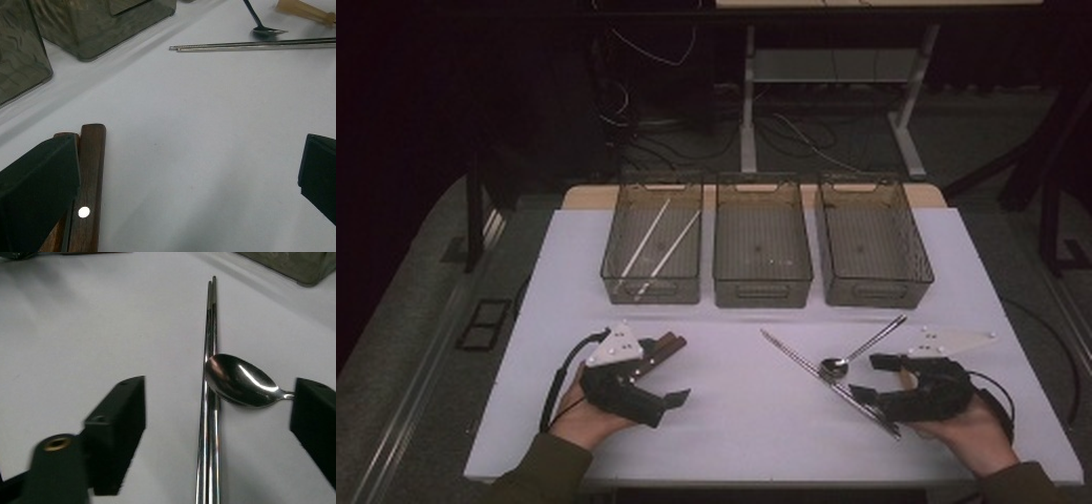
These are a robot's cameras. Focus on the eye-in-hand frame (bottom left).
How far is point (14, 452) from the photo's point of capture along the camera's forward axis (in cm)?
17.9

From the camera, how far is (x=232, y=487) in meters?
0.132

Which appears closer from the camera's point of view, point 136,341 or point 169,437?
point 169,437

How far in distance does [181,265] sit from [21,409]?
19.9 cm

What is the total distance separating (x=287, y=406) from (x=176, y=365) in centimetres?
8.3

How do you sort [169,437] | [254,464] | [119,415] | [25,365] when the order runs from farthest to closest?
1. [25,365]
2. [169,437]
3. [254,464]
4. [119,415]

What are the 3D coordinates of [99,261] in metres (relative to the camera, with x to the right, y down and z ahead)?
(-0.079, -0.137, 0.302)

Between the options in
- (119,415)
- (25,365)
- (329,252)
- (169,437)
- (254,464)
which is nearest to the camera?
(119,415)

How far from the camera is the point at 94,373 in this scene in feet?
0.665

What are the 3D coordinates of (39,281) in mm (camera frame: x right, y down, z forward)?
(-148, -112, 305)

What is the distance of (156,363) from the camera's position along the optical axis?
0.194 m

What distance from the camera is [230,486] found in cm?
13.3

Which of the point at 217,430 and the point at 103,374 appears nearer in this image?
the point at 217,430

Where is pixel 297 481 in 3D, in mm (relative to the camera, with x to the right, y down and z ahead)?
(68, 54, 125)

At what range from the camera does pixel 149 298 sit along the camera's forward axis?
24.2cm

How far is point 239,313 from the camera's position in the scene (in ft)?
0.665

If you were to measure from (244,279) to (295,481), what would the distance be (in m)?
0.178

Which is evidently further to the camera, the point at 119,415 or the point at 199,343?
the point at 199,343

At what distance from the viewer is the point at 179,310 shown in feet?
0.729

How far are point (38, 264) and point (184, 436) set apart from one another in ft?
0.997

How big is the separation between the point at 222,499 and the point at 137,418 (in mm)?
75

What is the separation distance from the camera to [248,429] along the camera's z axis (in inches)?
5.81

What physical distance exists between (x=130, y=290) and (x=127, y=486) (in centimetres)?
18.5
